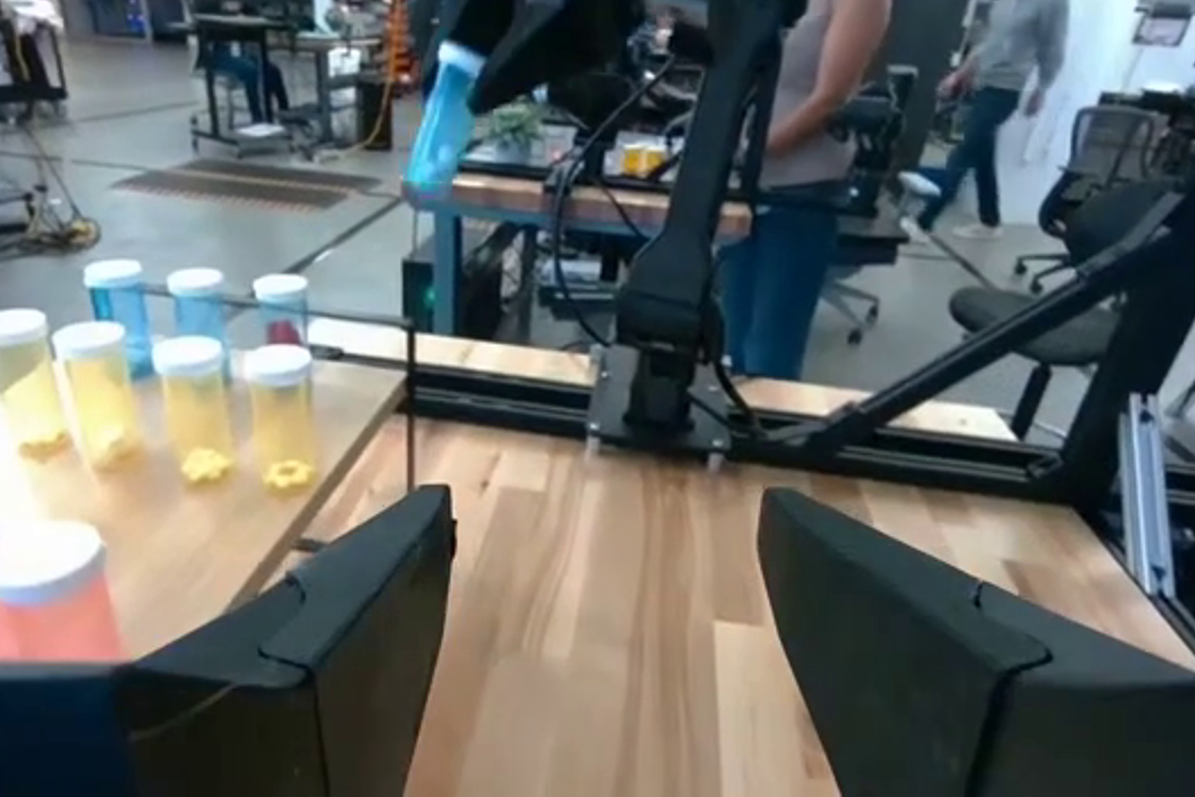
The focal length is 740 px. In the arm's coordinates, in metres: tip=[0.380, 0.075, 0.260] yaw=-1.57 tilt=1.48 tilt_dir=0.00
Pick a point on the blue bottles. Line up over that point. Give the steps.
Blue bottles: at (121, 300)
Going straight down, the gripper lands: below the picture
Error right in the picture: about -0.232 m
Error up in the picture: about 0.269 m
Picture right, in the arm's axes = (cos(yaw), sin(yaw)) = (cos(-1.57), sin(-1.57)) = (0.001, -1.000)
Picture up, in the arm's axes = (-sin(yaw), cos(yaw)) = (1.000, 0.001)
Move = error right * picture right + error up * picture up = -0.232 * (0.001, -1.000) + 0.269 * (1.000, 0.001) = (0.269, 0.232) m
Goal = tip + move = (0.380, 0.075) + (0.269, 0.232) = (0.649, 0.307) m
Distance to move = sqrt(0.269^2 + 0.232^2) = 0.355 m
Lined up to begin with (within 0.02 m)? 0.355 >= 0.02, so no
